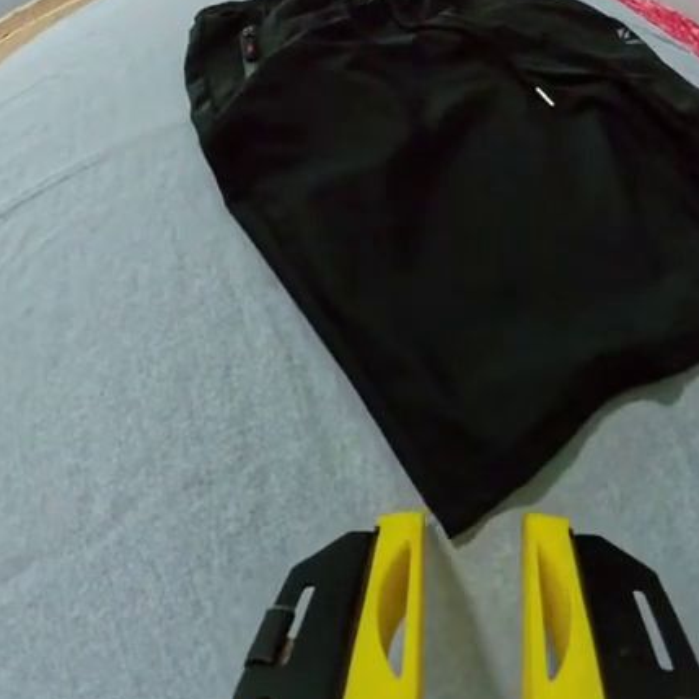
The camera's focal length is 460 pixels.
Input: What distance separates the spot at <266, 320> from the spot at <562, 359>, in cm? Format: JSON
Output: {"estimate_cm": 15.2}
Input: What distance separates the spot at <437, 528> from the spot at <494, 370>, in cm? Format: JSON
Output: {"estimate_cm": 8.2}
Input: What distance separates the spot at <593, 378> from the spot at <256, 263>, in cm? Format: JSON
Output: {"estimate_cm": 19.2}
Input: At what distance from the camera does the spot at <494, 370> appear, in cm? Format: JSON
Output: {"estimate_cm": 21.8}
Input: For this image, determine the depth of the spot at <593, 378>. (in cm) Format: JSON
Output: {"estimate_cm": 21.7}
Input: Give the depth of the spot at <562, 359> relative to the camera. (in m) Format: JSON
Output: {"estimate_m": 0.222}
